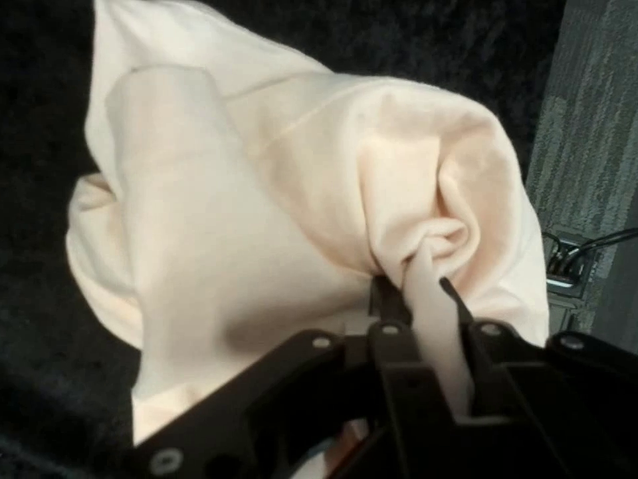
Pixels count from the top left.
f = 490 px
Along the viewing direction, how far away is the peach cloth at column 182, row 199? Round it. Write numbers in words.
Answer: fifteen centimetres
Which is the more faraway one, the spot at column 56, row 70 or the spot at column 371, row 336?
Answer: the spot at column 56, row 70
how far away is the spot at column 499, row 354 from the camera in this shot
Round it. Write numbers in words.
Answer: twelve centimetres
Depth reading at the spot at column 95, row 132? Round it. Write numbers in words.
Answer: seventeen centimetres
